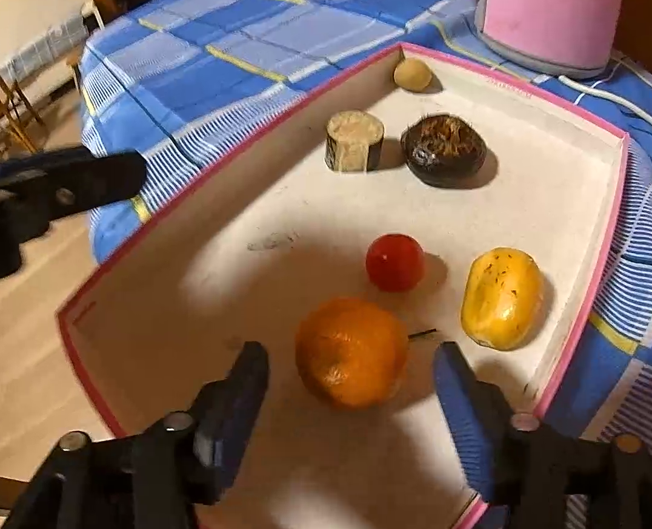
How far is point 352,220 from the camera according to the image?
196 millimetres

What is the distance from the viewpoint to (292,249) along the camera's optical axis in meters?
0.19

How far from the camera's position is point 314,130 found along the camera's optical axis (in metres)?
0.23

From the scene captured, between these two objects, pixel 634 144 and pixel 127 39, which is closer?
pixel 634 144

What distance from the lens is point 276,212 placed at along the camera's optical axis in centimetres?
20.5

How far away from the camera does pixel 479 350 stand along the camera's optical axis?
14.9 cm

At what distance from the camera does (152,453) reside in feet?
0.22

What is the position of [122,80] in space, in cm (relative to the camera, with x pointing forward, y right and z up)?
(35.5, -24.5, 21.3)

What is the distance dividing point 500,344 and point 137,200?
0.23 metres

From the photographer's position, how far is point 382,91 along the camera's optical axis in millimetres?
258

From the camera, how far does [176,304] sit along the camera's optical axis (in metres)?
0.18

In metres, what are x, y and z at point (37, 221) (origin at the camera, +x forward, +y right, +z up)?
(0.086, -0.086, 0.011)

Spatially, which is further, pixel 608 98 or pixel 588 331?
pixel 608 98

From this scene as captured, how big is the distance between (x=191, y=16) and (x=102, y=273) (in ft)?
1.71

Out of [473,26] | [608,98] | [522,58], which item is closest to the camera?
[608,98]

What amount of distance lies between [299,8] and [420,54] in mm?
261

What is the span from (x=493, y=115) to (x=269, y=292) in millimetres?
198

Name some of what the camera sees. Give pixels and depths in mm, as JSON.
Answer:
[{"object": "dark brown fruit", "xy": [443, 150], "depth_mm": 186}, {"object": "yellow fruit", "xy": [503, 299], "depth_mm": 134}, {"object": "pink-rimmed white tray", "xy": [583, 303], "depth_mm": 127}, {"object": "small tan ball", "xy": [412, 75], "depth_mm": 245}, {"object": "red fruit", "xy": [394, 263], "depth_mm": 154}]
